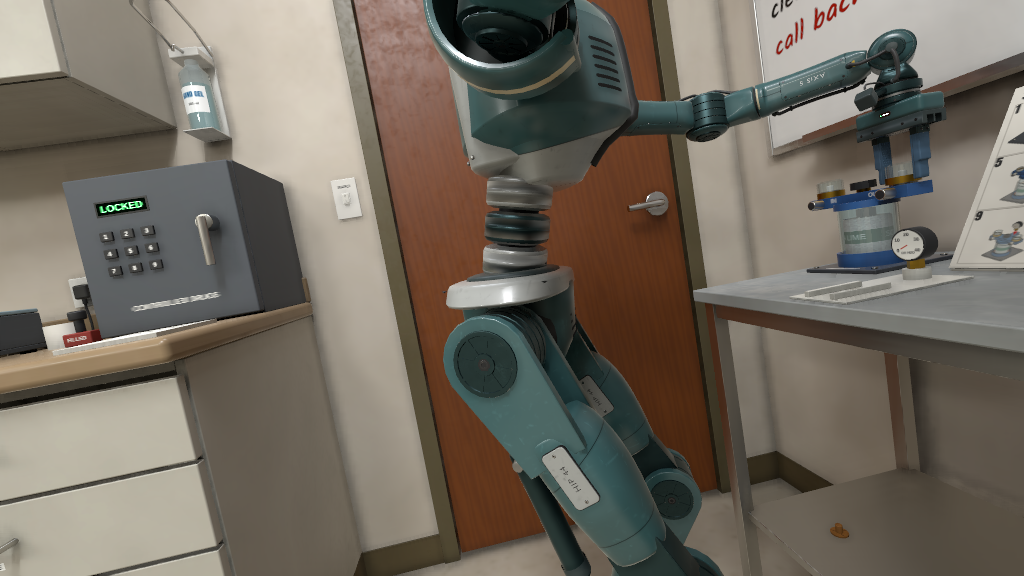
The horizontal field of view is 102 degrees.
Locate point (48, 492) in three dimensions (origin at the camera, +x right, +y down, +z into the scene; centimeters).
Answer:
(-74.0, 32.6, 66.4)

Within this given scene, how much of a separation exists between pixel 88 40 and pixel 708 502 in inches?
83.64

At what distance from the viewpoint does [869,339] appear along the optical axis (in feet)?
1.799

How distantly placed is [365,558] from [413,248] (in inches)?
39.24

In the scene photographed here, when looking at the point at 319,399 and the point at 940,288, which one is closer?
the point at 940,288

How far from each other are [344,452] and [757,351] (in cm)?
141.9

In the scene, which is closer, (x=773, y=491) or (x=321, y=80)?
(x=321, y=80)

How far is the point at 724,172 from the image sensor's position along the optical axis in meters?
1.399

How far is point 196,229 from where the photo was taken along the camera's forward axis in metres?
0.935

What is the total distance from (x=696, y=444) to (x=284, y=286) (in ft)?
4.612

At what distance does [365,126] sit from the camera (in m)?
1.243

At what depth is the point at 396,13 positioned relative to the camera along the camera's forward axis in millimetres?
1251

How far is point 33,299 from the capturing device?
1175 millimetres

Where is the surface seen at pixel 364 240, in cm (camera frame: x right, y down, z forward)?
(-45.1, -14.5, 127.3)

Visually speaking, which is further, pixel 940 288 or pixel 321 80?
pixel 321 80

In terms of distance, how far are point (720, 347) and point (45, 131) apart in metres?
1.746

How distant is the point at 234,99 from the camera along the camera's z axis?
1.208 meters

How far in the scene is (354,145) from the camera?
1254mm

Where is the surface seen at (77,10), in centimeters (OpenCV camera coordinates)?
(-95.5, -61.0, 91.5)

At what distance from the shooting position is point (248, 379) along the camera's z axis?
33.91 inches

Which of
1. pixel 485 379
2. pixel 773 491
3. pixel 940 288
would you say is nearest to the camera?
pixel 485 379

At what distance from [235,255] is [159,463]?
457mm

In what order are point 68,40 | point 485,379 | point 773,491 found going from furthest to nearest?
point 773,491
point 68,40
point 485,379
